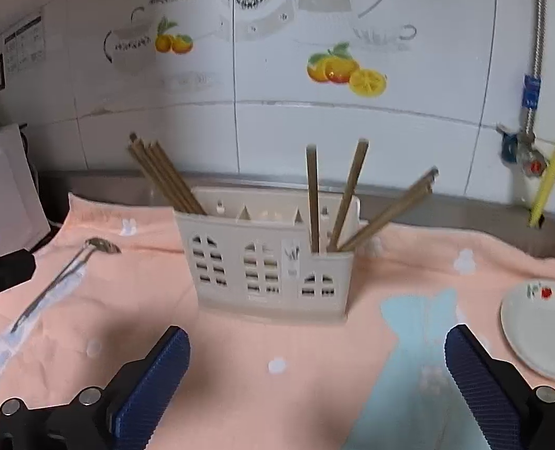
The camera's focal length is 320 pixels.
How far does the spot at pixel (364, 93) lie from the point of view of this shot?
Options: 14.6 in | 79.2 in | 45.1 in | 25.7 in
14.6 in
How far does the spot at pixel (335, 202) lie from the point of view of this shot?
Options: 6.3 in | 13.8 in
13.8 in
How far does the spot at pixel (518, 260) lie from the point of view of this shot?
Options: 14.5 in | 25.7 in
14.5 in
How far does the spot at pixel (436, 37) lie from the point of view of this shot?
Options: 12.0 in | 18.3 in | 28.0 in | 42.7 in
12.0 in
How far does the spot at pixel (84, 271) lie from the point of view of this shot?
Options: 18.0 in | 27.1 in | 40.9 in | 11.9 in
18.0 in
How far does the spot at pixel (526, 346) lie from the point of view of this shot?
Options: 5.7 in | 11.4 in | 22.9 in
11.4 in
